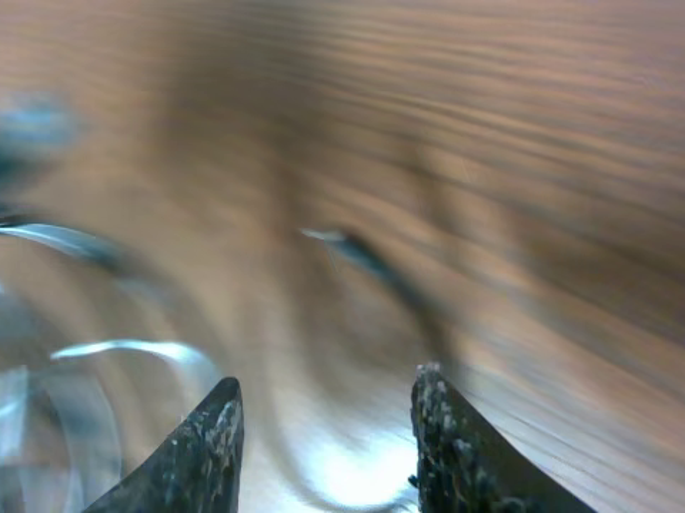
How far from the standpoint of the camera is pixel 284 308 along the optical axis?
205 millimetres

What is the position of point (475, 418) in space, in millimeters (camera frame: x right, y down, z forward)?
(21, 26, 76)

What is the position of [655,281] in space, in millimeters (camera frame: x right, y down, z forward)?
(95, 8, 144)

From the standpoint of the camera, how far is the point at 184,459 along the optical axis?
62 millimetres

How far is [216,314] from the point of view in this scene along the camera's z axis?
0.223 metres

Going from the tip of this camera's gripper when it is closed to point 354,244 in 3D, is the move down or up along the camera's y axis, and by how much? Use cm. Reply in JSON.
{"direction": "up", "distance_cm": 3.9}

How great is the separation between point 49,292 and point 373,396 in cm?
23.6

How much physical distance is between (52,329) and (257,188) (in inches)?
6.89

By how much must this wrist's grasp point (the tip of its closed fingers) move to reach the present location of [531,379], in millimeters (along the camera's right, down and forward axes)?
(67, 6, 60)

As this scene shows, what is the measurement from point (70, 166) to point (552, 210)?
298mm

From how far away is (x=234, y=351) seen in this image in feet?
0.703

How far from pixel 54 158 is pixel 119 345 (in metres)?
0.156

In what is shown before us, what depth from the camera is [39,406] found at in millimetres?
271

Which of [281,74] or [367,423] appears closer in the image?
[367,423]

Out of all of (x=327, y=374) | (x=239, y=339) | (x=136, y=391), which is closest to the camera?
(x=327, y=374)

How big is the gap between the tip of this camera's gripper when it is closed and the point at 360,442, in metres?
0.093

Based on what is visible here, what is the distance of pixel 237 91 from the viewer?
24.0cm

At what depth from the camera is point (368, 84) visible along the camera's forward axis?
203 mm

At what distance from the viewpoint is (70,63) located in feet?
1.072

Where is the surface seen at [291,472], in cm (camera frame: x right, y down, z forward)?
(-2.1, 9.0, 19.1)

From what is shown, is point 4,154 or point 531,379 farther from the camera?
point 4,154

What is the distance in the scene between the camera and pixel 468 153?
17.7 centimetres

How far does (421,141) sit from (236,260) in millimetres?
102

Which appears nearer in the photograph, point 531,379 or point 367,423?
point 531,379

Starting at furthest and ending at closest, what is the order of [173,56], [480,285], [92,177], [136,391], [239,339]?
[92,177]
[173,56]
[136,391]
[239,339]
[480,285]

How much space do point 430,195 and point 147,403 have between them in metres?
0.177

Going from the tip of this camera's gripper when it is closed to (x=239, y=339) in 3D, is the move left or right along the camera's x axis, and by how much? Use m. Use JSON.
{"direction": "left", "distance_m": 0.043}
